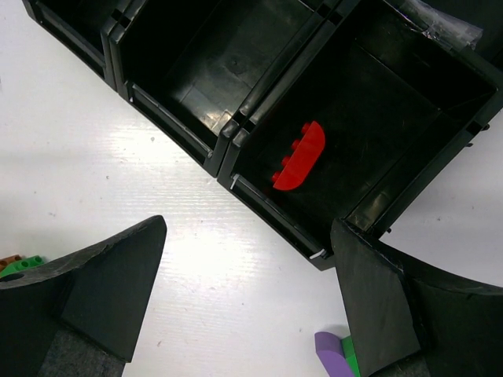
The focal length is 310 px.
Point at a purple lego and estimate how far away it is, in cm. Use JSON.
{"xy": [328, 345], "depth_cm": 26.8}
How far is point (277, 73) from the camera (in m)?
0.207
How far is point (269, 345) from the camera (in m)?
0.298
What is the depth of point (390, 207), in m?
0.203
